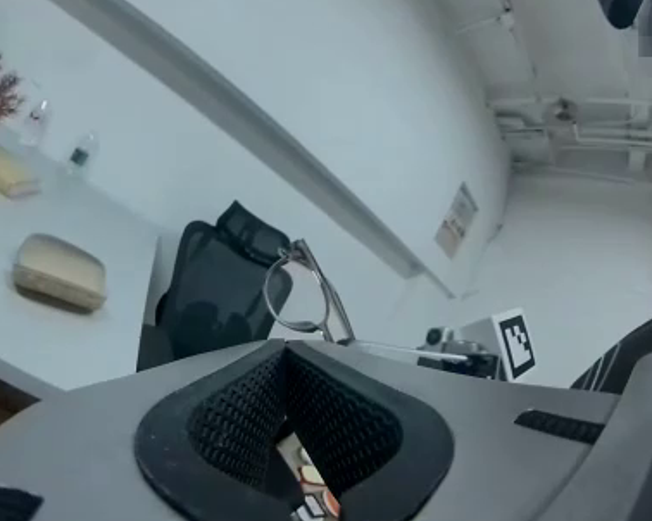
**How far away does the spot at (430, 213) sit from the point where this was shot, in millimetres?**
1840

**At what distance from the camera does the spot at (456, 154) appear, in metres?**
1.827

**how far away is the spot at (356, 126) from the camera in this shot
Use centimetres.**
127.3

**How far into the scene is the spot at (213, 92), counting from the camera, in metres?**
0.953

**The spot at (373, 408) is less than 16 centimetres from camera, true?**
yes

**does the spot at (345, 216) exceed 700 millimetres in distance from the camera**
yes

